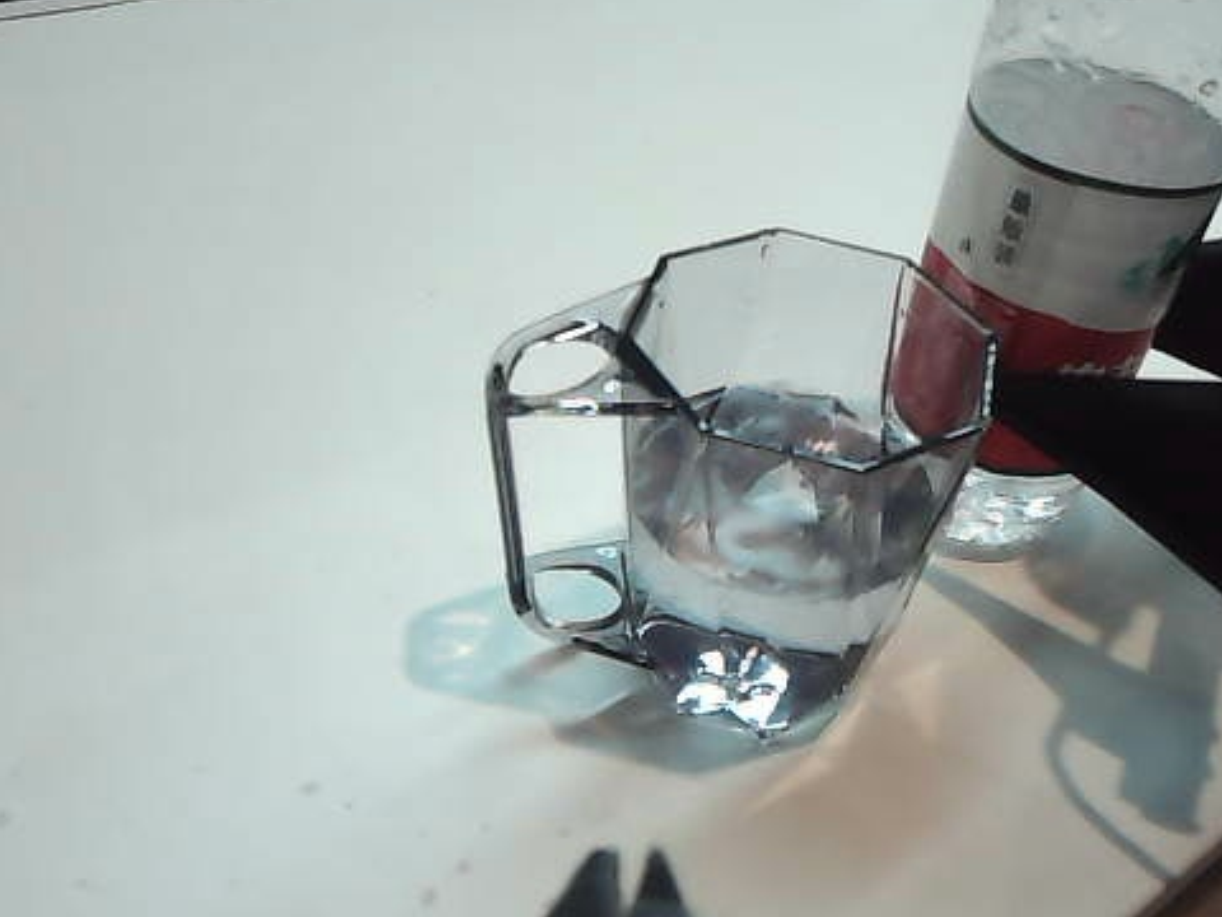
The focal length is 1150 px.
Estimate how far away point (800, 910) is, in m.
0.257
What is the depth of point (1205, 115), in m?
0.246
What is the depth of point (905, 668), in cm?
30.9
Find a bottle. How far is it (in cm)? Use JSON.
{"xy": [1139, 16], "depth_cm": 23.8}
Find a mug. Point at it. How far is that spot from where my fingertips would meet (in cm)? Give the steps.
Where the fingertips would meet: at (626, 897), depth ≈ 9.5 cm
Mug: at (795, 380), depth ≈ 28.7 cm
Ahead = object depth - fingertip depth = 28.7 - 9.5 = 19.2 cm
Right of the fingertips ≈ 2.3 cm
Down from the fingertips ≈ -5.1 cm
Straight-line distance = √(ahead² + right² + down²) = √(19.2² + 2.3² + (-5.1)²) = 20.0 cm
